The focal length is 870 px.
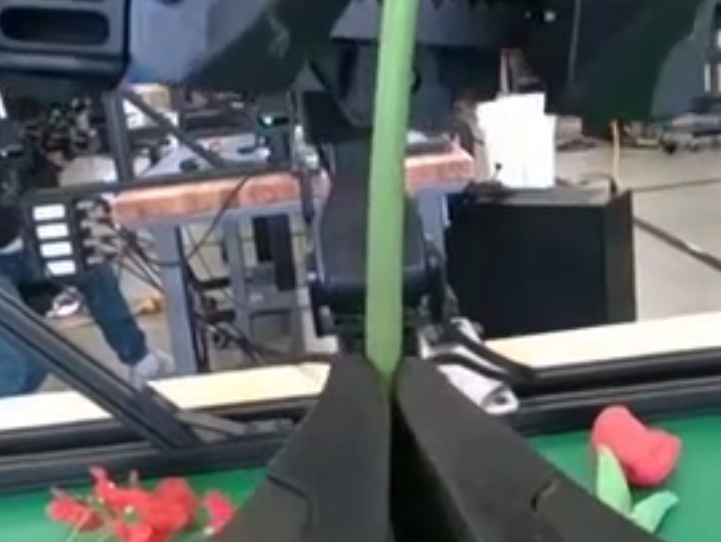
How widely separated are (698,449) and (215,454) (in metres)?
0.309

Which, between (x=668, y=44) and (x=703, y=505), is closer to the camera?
(x=668, y=44)

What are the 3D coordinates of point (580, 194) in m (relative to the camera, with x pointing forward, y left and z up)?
(2.705, -0.661, 0.234)

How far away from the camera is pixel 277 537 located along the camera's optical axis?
0.208 feet

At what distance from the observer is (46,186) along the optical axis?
196.7 centimetres

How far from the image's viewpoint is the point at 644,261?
3.875 m

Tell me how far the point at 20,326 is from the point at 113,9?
445 mm

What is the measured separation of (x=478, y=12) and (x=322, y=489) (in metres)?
0.132

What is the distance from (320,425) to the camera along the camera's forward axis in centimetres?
8.6

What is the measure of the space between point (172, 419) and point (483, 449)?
530 mm

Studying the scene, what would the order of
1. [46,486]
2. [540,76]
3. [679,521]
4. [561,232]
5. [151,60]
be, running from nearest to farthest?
[151,60], [540,76], [679,521], [46,486], [561,232]

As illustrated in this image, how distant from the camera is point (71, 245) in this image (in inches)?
76.17

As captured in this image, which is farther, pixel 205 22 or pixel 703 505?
pixel 703 505

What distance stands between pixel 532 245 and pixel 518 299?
0.173 m

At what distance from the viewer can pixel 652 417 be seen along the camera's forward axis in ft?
1.962

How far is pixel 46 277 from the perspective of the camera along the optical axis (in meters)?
1.942

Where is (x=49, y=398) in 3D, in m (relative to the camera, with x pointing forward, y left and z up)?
(0.741, 0.275, -0.112)

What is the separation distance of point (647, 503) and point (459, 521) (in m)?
0.466

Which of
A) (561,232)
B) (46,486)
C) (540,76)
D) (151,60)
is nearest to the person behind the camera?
(151,60)

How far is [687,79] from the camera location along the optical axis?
161mm

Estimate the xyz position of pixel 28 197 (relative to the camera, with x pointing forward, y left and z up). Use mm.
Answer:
(1917, 763, 170)

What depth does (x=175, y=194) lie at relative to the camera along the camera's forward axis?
1851 mm
